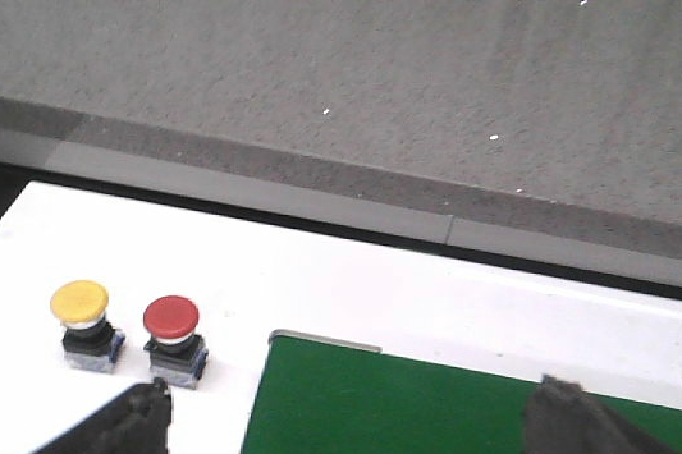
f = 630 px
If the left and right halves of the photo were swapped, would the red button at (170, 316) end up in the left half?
no

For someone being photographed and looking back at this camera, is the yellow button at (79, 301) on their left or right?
right

